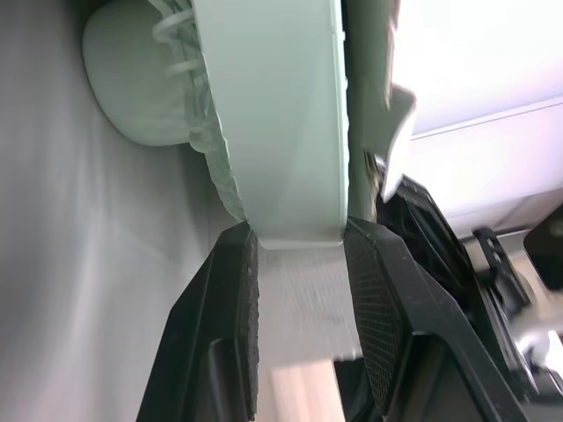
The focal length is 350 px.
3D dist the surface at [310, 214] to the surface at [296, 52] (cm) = 4
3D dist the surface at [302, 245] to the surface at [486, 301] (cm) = 12
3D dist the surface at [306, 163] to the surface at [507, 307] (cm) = 16
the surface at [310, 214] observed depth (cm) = 8
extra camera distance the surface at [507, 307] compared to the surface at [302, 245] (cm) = 8
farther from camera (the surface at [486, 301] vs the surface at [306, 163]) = surface at [486, 301]
